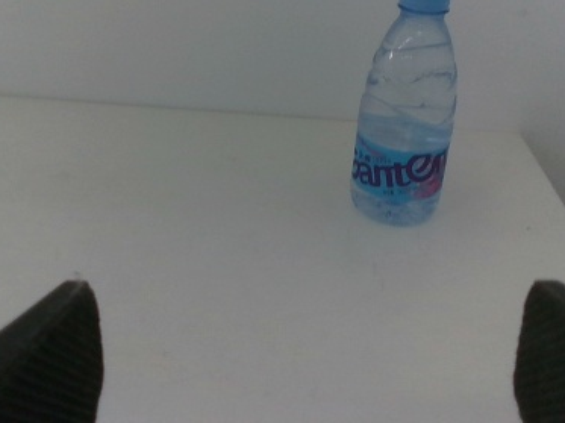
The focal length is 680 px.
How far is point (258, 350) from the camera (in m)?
0.375
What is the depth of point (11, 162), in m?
0.526
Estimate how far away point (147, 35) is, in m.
0.628
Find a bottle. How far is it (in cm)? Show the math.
Position in the image: (406, 109)
Endpoints: (362, 95), (454, 108)
Size in the image = √((454 − 362)² + (108 − 95)²) = 93 px
Actual size ≈ 6.1 cm
Depth = focal length × actual size / size in the image = 680 × 6.1 / 93 = 44.6 cm
